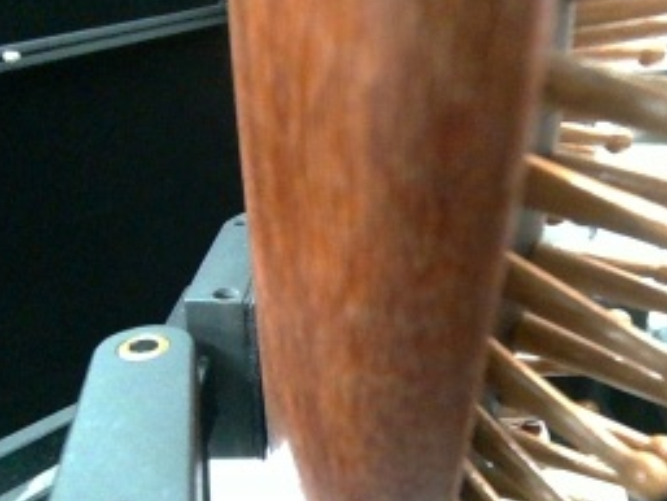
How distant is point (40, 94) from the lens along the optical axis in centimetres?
104.1

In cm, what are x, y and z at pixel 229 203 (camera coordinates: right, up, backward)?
(-25.0, 11.2, -138.0)

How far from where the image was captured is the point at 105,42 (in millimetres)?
1087

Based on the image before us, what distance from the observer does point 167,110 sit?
1222mm

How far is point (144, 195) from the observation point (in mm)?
1230

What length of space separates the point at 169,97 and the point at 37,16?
282 millimetres

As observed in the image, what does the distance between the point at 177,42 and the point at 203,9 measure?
0.301ft

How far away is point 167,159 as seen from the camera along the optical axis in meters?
1.249

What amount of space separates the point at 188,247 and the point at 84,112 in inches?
14.60

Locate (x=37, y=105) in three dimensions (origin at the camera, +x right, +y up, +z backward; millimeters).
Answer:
(-536, 264, -1042)

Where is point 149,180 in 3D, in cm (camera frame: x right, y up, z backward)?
(-39.6, 15.0, -123.1)

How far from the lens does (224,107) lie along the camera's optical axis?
132.1 centimetres

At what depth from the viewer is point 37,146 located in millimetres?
1062

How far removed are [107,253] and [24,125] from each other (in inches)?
11.65

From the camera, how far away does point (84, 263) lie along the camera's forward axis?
117.6cm

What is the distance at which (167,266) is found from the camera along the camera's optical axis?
1305 millimetres

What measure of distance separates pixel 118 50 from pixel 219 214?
419 millimetres
